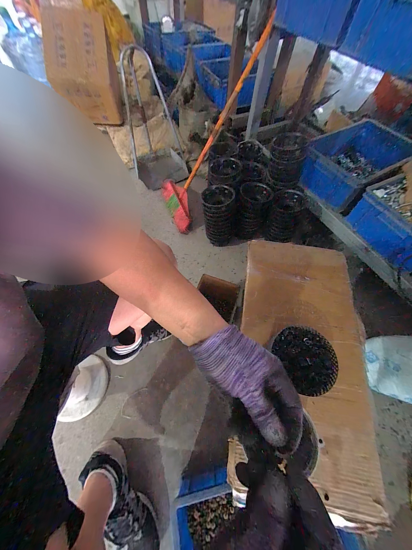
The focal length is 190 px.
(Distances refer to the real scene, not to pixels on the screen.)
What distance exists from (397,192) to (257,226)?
48.4cm

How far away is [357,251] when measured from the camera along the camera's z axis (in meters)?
0.751

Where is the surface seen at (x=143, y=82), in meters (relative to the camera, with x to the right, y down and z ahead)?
(-0.509, -1.577, 1.571)

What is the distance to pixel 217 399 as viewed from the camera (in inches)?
25.39

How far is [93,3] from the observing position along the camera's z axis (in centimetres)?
153.6

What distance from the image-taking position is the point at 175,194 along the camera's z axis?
1031mm

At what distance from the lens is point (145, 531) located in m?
0.479

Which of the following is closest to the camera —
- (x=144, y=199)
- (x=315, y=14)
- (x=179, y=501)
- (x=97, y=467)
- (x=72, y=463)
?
(x=179, y=501)

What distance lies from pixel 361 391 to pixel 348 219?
0.608 metres

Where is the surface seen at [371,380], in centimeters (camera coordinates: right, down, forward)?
(52.7, 33.4, 60.9)

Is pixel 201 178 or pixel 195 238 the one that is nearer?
pixel 195 238

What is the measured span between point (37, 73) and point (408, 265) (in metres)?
2.565

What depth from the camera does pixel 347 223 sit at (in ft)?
2.442

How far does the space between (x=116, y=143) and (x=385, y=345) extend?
1881 millimetres

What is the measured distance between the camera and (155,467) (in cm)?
58.5

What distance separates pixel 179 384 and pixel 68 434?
0.376 metres

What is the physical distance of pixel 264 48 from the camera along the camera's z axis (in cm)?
81.6

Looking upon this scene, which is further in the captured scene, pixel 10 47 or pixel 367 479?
pixel 10 47

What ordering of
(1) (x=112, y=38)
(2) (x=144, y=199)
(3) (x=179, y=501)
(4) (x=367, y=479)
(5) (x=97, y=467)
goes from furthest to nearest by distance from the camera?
1. (1) (x=112, y=38)
2. (2) (x=144, y=199)
3. (5) (x=97, y=467)
4. (3) (x=179, y=501)
5. (4) (x=367, y=479)

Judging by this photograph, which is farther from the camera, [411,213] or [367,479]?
[411,213]

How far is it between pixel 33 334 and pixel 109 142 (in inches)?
65.08

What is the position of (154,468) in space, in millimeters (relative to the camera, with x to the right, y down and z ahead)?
(-157, 588, 584)

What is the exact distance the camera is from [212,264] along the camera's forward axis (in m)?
0.923
